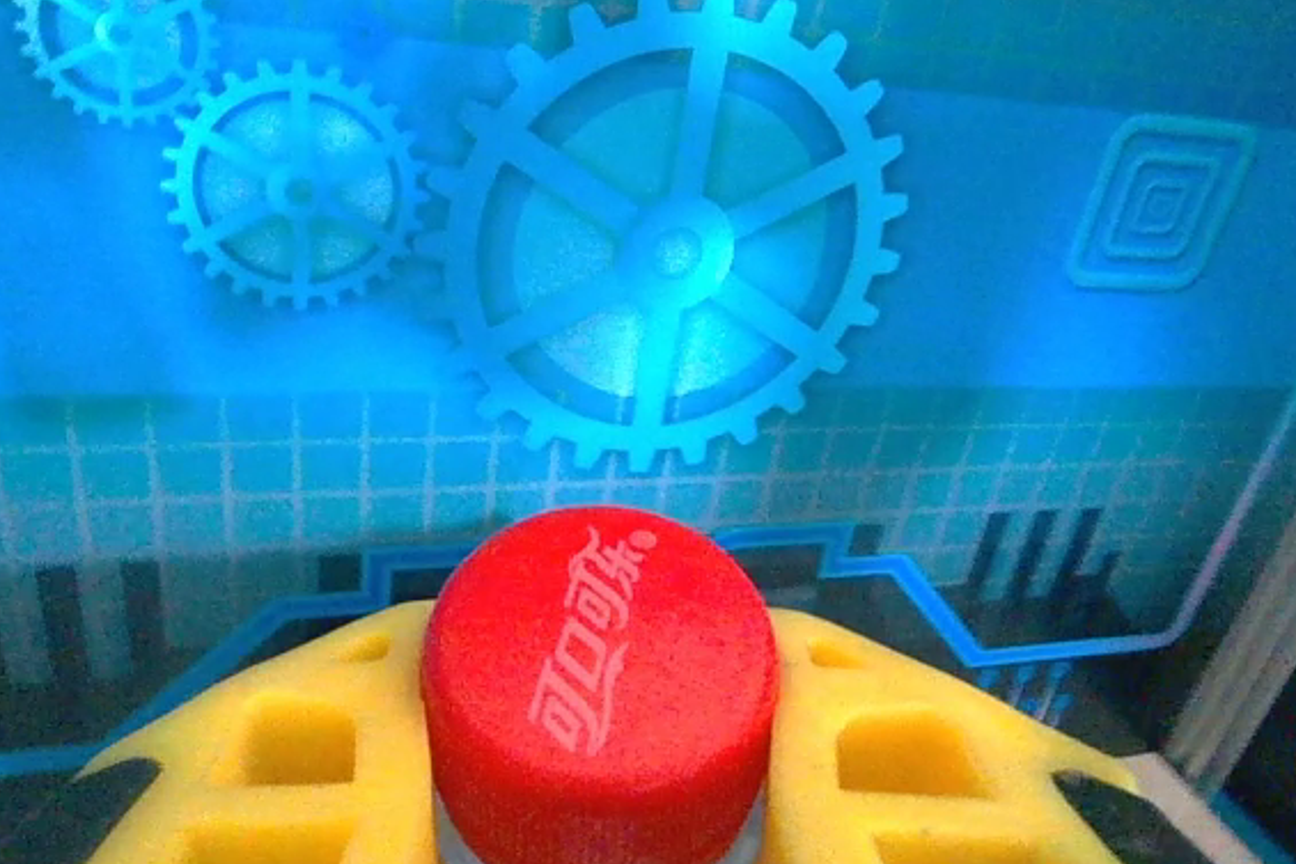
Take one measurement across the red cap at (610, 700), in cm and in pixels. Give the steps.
Actual size ≈ 3.1 cm
Edges: (425, 700), (776, 700)
Size in the image = 776 − 425 = 351 px
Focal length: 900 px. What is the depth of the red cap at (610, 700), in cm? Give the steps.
Depth = focal length × actual size / size in the image = 900 × 3.1 / 351 = 7.9 cm
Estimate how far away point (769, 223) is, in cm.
51.2
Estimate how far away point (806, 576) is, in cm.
64.1
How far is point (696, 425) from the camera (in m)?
0.56
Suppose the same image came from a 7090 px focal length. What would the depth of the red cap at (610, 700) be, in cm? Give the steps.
Depth = focal length × actual size / size in the image = 7090 × 3.1 / 351 = 62.6 cm
